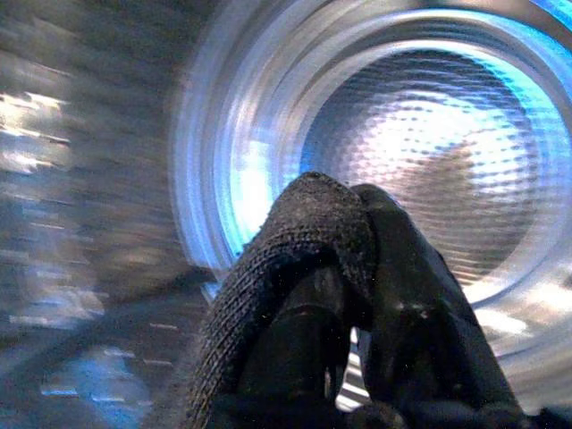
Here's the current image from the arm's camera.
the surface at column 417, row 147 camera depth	44.2 centimetres
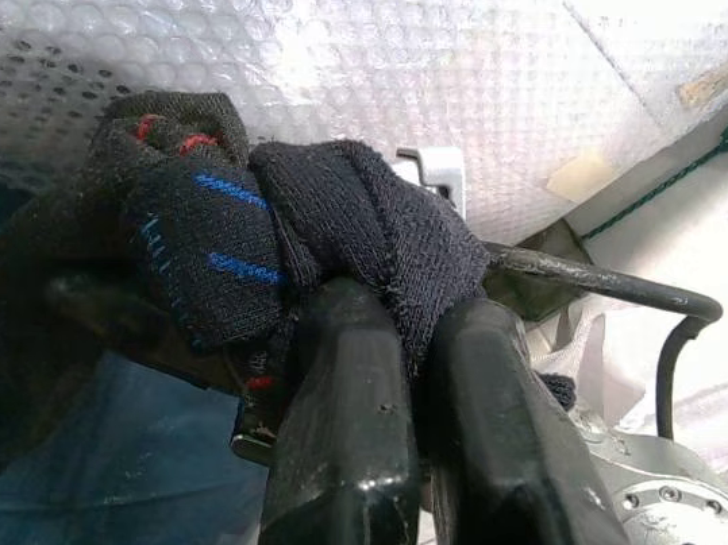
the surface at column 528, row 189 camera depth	33.4 centimetres
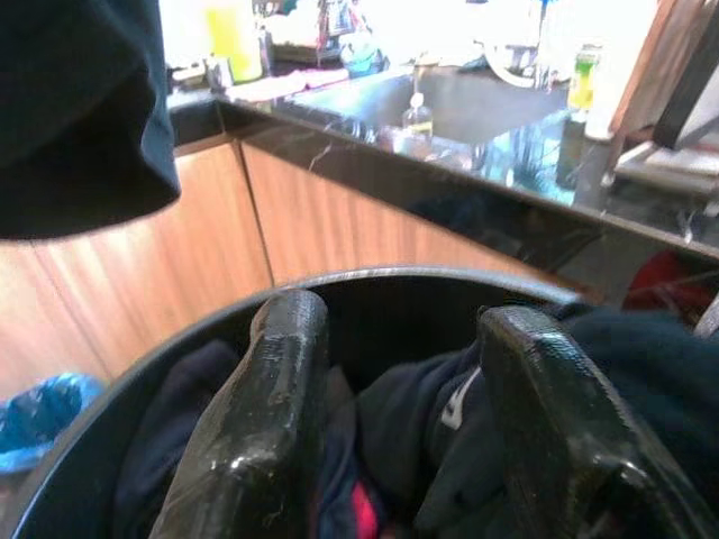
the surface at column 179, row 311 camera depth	130.6 centimetres
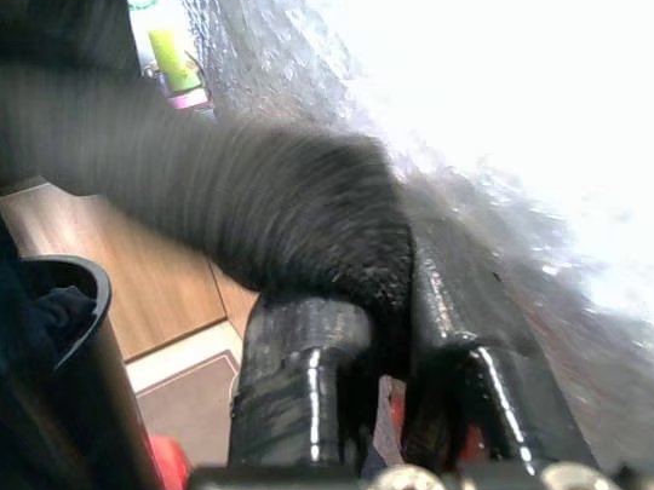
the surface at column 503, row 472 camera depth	6.4 centimetres
